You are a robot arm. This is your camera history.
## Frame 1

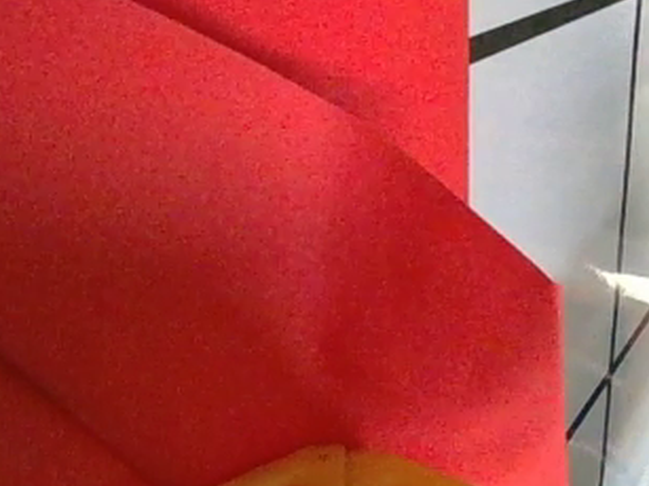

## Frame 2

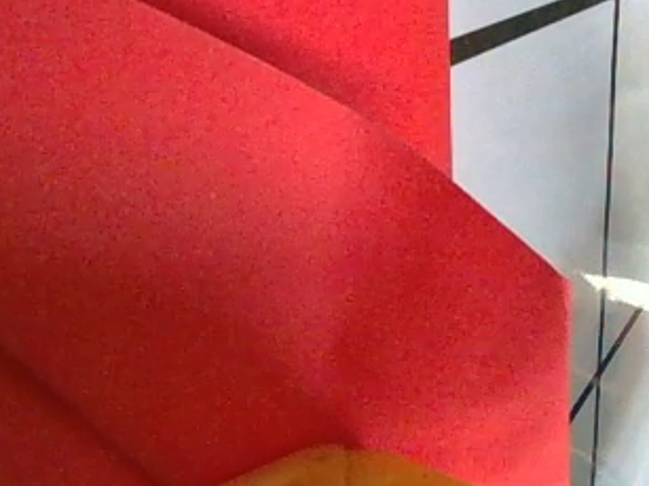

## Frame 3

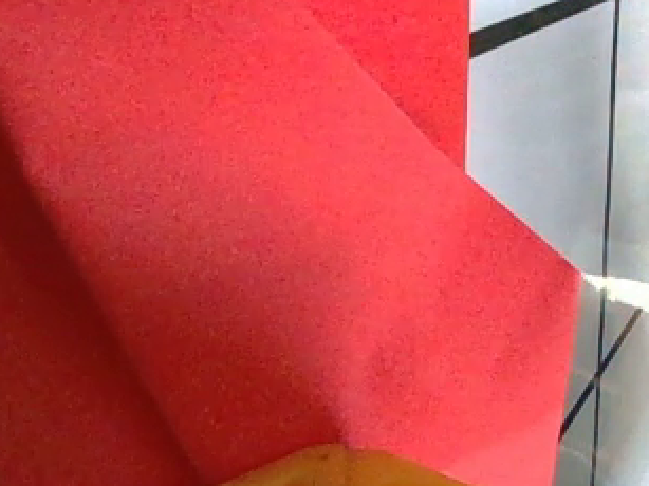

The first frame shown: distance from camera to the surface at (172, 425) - 7.9 centimetres
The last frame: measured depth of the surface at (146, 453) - 7.8 centimetres
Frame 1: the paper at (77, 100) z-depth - 6.5 centimetres
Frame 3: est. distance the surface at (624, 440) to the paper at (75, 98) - 24.6 centimetres
